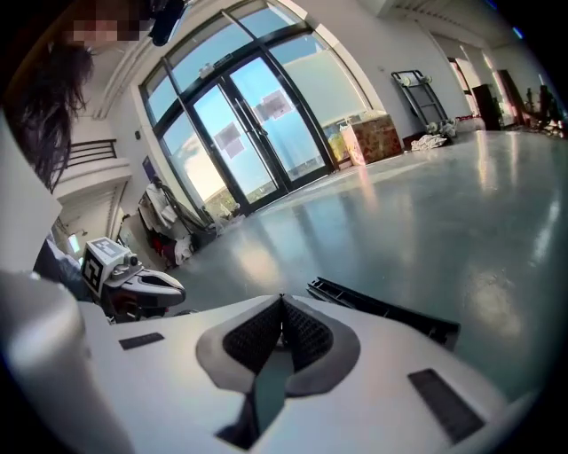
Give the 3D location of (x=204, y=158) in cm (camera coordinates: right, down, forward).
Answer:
(-141.6, -128.8, 204.1)

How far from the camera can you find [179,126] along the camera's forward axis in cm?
179.5

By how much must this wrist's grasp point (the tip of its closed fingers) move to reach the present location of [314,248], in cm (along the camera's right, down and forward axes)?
(11.8, 1.5, 36.5)

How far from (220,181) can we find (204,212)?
2.524ft

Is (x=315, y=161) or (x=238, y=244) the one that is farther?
(x=315, y=161)

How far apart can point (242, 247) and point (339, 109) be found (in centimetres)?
231.4

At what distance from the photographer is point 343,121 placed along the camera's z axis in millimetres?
1596

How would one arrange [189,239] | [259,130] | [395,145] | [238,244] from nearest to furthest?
[238,244], [395,145], [259,130], [189,239]

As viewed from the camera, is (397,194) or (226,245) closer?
(397,194)

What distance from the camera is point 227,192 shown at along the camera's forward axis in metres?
2.270

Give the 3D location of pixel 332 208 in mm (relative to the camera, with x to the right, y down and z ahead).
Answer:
(270, -116, 712)

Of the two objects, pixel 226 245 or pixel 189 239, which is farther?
pixel 189 239

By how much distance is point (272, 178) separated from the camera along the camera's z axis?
2046 mm

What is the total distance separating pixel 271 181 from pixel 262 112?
1.103 meters

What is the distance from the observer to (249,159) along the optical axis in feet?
6.443

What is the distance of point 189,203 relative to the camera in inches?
91.96

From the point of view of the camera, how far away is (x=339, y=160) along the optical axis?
1821 mm

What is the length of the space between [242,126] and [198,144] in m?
0.925

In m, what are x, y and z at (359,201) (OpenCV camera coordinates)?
(0.383, -0.142, 0.615)

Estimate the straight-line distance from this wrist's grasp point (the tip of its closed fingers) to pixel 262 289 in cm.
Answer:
34.3

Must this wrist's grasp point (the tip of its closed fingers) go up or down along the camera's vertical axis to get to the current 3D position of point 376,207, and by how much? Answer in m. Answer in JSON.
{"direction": "up", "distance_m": 0.143}

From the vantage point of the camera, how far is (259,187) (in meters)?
2.156

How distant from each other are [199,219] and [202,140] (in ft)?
4.558

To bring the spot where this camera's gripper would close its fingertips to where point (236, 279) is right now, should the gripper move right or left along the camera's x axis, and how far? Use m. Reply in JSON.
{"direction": "left", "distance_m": 0.198}

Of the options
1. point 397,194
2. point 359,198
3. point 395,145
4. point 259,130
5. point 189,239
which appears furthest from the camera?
point 189,239

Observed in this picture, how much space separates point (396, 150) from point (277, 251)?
1.912 m

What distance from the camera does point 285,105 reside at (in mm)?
1566
